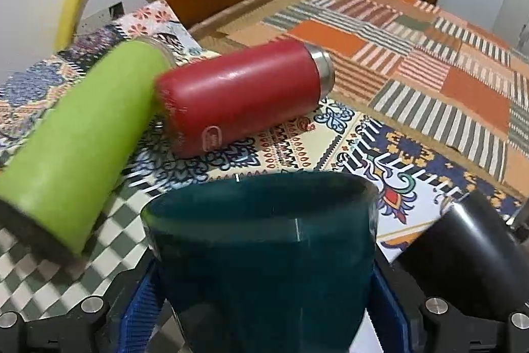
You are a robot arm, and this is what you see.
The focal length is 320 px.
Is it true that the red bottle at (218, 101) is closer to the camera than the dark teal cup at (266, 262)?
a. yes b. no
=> b
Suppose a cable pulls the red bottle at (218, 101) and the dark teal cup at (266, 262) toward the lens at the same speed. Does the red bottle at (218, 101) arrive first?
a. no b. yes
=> a
